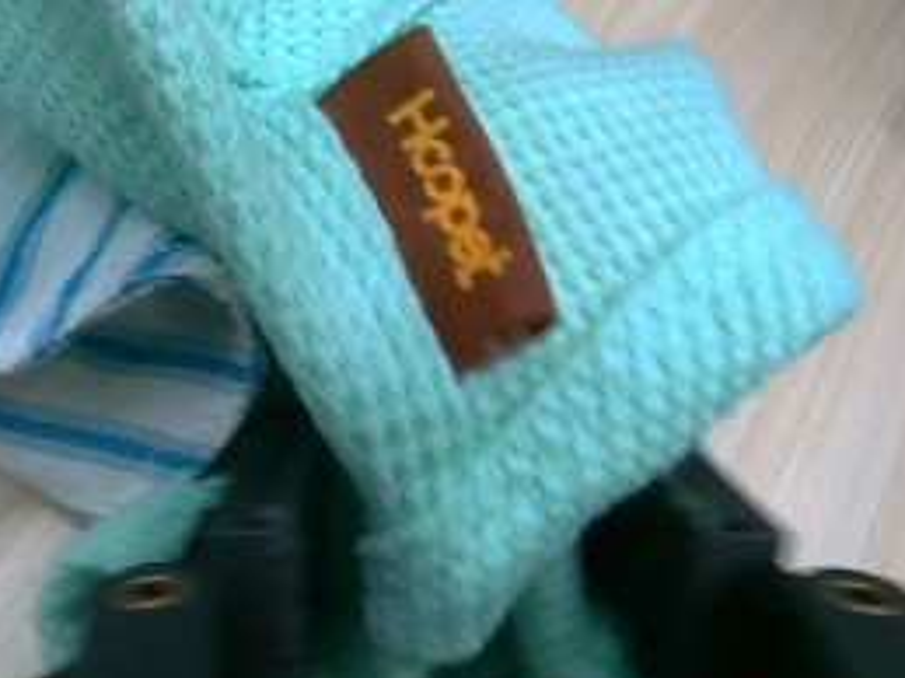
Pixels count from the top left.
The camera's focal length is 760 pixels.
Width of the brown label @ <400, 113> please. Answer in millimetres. 11 millimetres.
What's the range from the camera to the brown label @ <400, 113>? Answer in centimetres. 7.2 centimetres.
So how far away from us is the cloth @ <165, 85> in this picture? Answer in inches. 2.7 inches.
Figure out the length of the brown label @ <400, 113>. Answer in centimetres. 3.1 centimetres.
